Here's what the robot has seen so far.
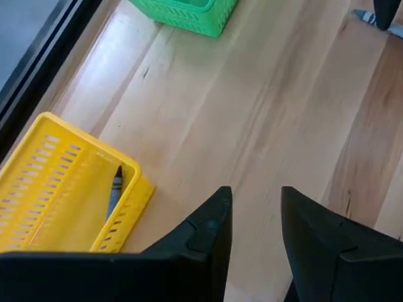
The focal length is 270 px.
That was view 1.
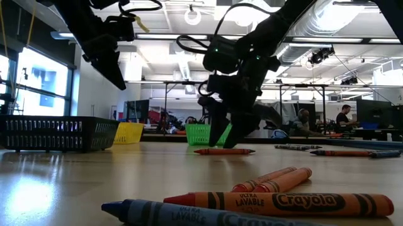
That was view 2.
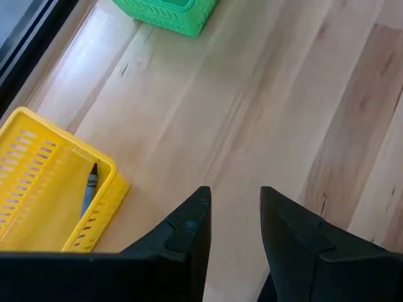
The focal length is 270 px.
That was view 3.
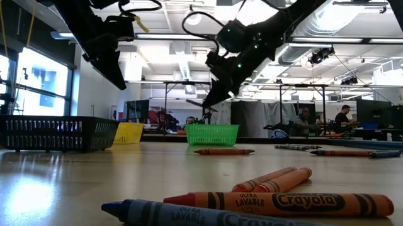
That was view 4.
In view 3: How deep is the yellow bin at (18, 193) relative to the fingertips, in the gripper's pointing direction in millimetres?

Approx. 129 mm.

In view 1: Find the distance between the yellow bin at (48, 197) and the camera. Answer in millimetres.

Around 258 mm.

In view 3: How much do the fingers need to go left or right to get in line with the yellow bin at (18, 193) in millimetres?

Approximately 194 mm left.

